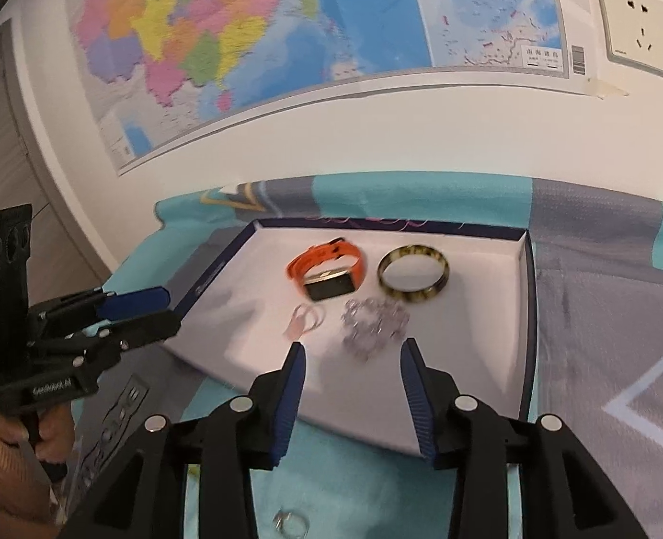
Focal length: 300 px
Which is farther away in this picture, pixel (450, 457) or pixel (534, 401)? Pixel (534, 401).
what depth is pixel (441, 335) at 7.6 inches.
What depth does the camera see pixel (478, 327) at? 7.4 inches.
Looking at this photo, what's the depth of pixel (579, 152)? 7.6 inches.
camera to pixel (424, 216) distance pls 12.1 inches.
